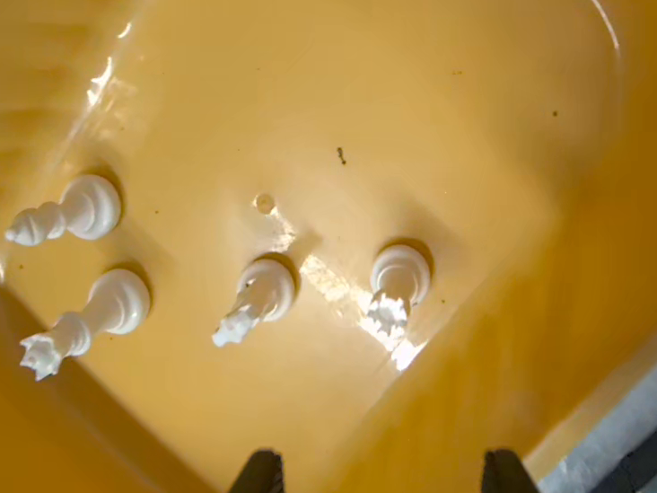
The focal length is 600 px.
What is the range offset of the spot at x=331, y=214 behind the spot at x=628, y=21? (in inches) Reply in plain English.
by 1.7 inches
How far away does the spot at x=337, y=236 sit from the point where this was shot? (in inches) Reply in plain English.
Its depth is about 7.4 inches.
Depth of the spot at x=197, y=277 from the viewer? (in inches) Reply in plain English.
Its depth is about 8.1 inches.
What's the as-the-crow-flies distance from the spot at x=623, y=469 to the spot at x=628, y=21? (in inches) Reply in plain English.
About 4.7 inches, straight-line.
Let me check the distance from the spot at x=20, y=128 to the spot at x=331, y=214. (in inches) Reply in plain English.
About 4.0 inches, straight-line.
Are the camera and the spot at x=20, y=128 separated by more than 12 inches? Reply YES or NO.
NO
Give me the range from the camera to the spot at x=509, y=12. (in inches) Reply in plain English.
The camera is 6.0 inches from the spot at x=509, y=12.
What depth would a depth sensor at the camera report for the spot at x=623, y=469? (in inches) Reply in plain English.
Roughly 7.2 inches from the viewpoint.
